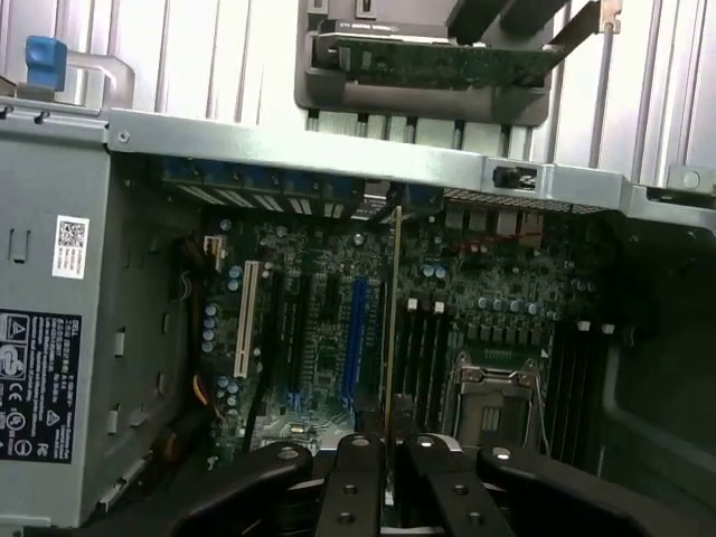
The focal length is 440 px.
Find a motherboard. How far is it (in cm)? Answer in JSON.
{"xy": [297, 327], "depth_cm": 33.5}
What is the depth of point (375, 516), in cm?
7.6
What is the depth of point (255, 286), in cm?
32.1
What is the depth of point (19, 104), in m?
0.179
